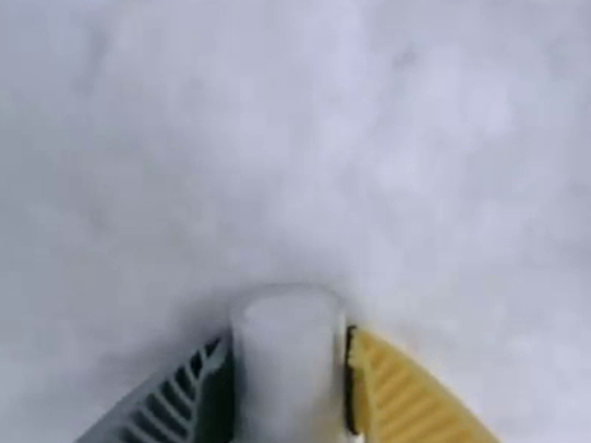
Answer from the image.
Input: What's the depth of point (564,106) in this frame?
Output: 12.1cm.
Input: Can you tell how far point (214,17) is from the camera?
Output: 12.0cm.
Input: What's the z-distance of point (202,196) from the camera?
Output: 12.5cm.
